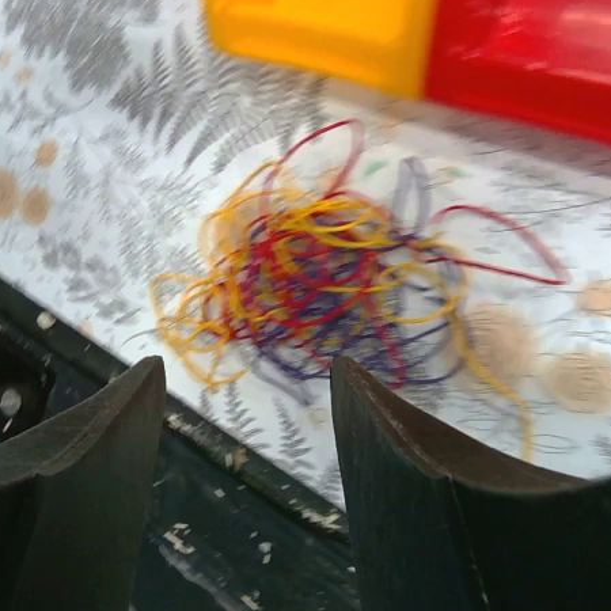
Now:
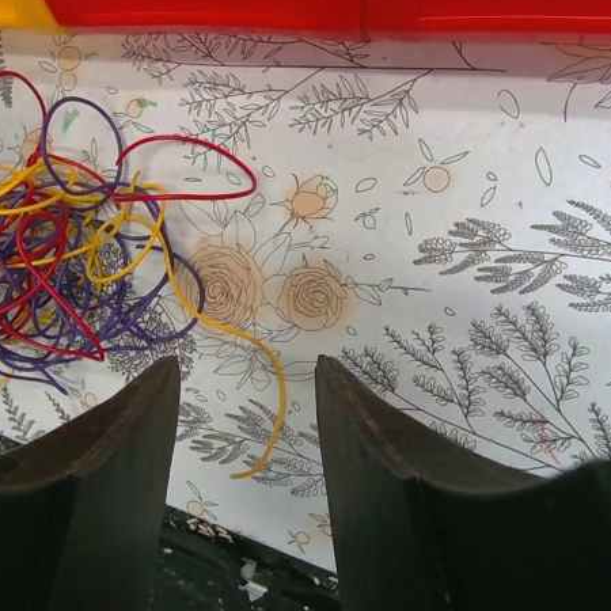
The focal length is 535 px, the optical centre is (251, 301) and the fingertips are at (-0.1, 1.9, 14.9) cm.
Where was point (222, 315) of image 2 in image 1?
[484, 375]
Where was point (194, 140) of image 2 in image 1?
[499, 218]
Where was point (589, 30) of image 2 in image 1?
out of view
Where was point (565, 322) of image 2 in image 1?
out of view
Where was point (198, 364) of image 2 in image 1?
[443, 411]
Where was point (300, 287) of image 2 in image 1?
[570, 370]
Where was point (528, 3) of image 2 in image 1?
out of view
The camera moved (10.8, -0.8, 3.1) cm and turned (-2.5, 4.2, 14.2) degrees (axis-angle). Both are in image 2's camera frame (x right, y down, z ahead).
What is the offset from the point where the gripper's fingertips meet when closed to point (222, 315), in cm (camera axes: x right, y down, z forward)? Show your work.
Match in image 1: (484, 375)
Lens distortion: small
With the camera's turn undone = (484, 375) rotated by (2.5, -4.2, -14.2) degrees = (446, 297)
Parallax in x = 446 − 222 = 224 px
Pixels from centre = 446 − 251 = 195 px
Depth = (focal length × move right − pixels from centre × move ahead) ÷ parallax = (535 × 10.8 − 195 × 3.1) ÷ 224 = (5778 − 604.5) ÷ 224 = 5173.5 ÷ 224 = 23.1 cm
Right of the camera = (x − centre x) × depth ÷ focal length = (222 − 251) × 23.1 ÷ 535 = -1.3 cm
Down from the camera = (y − centre y) × depth ÷ focal length = (315 − 301) × 23.1 ÷ 535 = 0.6 cm
Offset = (right, down, depth) − fingertips = (-1.3, 0.6, 23.1) − (-0.1, 1.9, 14.9) = (-1.2, -1.3, 8.2) cm
Between the fingers? no
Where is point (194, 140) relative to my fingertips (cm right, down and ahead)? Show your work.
Match in image 1: (499, 218)
Lens distortion: small
With the camera's turn undone = (499, 218) rotated by (2.5, -4.2, -14.2) degrees = (426, 144)
Parallax in x = 426 − 194 = 232 px
Pixels from centre = 426 − 251 = 175 px
Depth = (focal length × move right − pixels from centre × move ahead) ÷ parallax = (535 × 10.8 − 175 × 3.1) ÷ 232 = (5778 − 542.5) ÷ 232 = 5235.5 ÷ 232 = 22.6 cm
Right of the camera = (x − centre x) × depth ÷ focal length = (194 − 251) × 22.6 ÷ 535 = -2.4 cm
Down from the camera = (y − centre y) × depth ÷ focal length = (140 − 301) × 22.6 ÷ 535 = -6.8 cm
Offset = (right, down, depth) − fingertips = (-2.4, -6.8, 22.6) − (-0.1, 1.9, 14.9) = (-2.3, -8.7, 7.7) cm
Between the fingers? no
